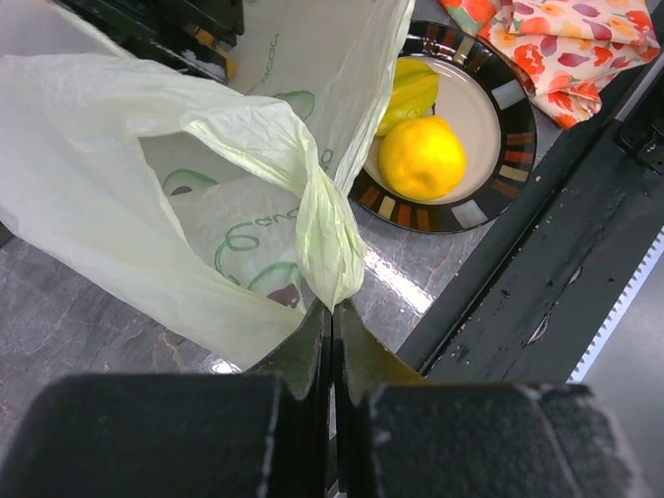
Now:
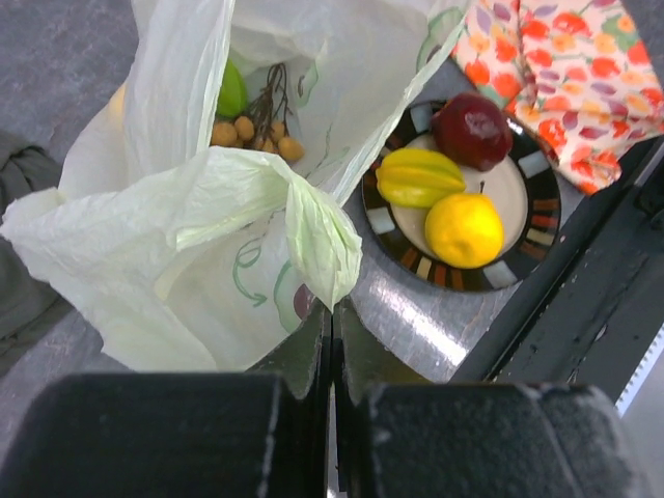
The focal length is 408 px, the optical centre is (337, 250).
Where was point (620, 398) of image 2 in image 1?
[592, 343]
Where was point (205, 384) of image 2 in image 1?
on the gripper
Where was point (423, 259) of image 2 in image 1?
[386, 199]
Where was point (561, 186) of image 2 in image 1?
[538, 120]
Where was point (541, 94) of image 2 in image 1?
[517, 16]
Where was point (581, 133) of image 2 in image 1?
[560, 59]
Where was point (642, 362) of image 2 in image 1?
[616, 305]
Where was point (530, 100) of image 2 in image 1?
[506, 23]
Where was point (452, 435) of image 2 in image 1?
on the gripper
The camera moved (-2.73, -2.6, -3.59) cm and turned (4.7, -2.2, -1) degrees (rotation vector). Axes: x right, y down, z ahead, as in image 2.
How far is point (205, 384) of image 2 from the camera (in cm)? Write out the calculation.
Match in image 1: it moves with the camera, so can't triangulate
Depth by eye ≈ 3.4 cm
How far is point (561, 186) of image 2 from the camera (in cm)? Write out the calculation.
Match in image 1: (538, 120)
Lens distortion: small
Without the rotation = (538, 120) rotated by (-4.7, 2.2, 1) degrees = (555, 157)
Parallax in y = 157 − 186 = -29 px
Pixels from centre = 157 − 250 = -93 px
Depth = (focal length × move down − pixels from centre × move ahead) ÷ parallax = (408 × (-2.6) − (-93) × (-3.59)) ÷ (-29) = (-1060.8 − 333.87) ÷ (-29) = -1394.67 ÷ (-29) = 48.1 cm
